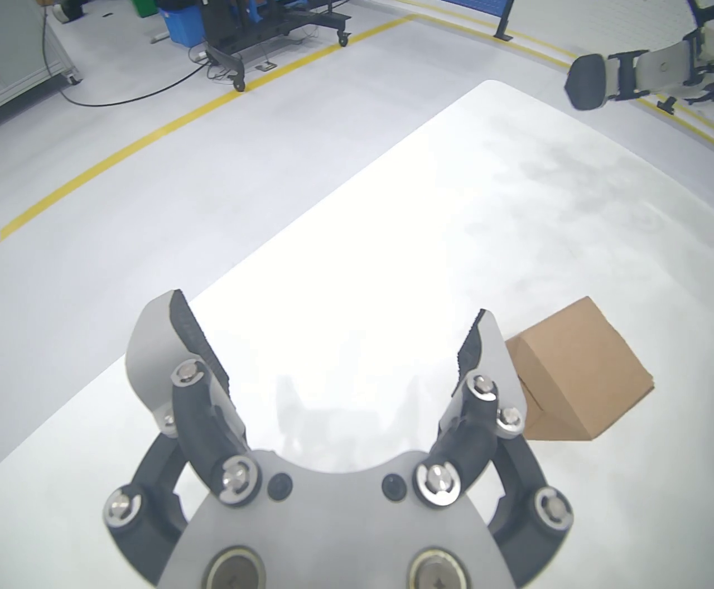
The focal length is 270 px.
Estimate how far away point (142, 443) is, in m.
0.21
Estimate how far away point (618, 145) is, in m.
0.45
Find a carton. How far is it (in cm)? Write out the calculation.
Pixel: (580, 370)
Endpoints: (541, 321), (603, 431)
Span in pixels = √((603 − 541)² + (431 − 321)²) = 126 px
Physical span ≈ 8.2 cm
Distance from the camera = focal length × physical span / span in pixels = 270 × 8.2 / 126 = 17.6 cm
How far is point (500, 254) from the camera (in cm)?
32.5
